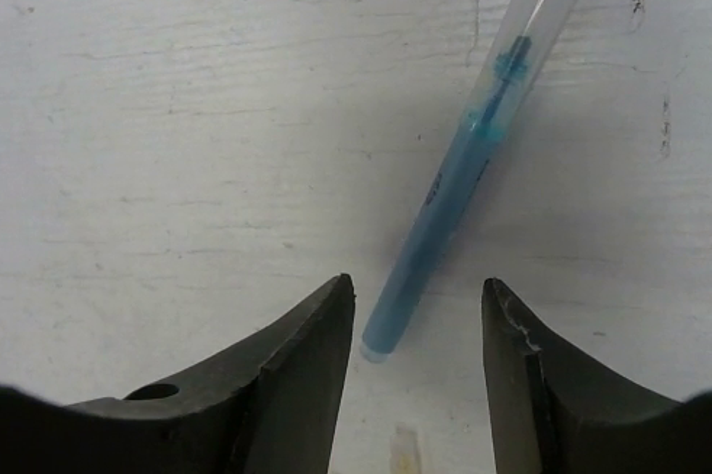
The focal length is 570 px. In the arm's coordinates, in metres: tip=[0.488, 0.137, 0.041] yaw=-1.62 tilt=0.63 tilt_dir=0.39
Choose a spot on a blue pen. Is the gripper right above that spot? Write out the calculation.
Blue pen: pixel (541, 5)
Where the gripper would land: (439, 265)
Gap right in the image ≈ 0.026 m
Gap up in the image ≈ 0.071 m
Image right, in the arm's axes = (cos(yaw), sin(yaw)) = (cos(-1.62), sin(-1.62)) = (-0.049, -0.999)
Image up, in the arm's axes = (-sin(yaw), cos(yaw)) = (0.999, -0.049)
Move = gap right × image right + gap up × image up = 0.026 × (-0.049, -0.999) + 0.071 × (0.999, -0.049) = (0.070, -0.029) m
Target = tip + move = (0.488, 0.137) + (0.070, -0.029) = (0.558, 0.108) m
Distance to move = √(0.070² + (-0.029)²) = 0.076 m
Lined up (within 0.02 m)? 0.076 ≥ 0.02, so no
